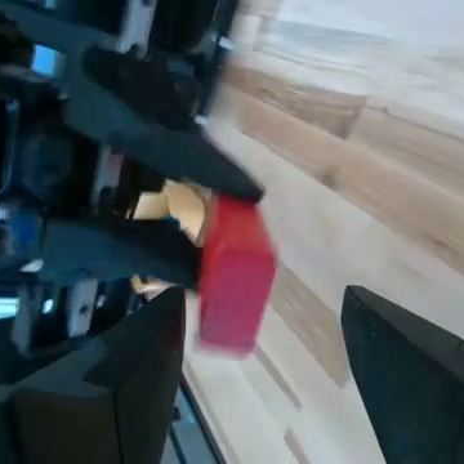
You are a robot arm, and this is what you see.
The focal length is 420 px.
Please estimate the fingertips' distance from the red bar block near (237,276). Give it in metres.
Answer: 0.014
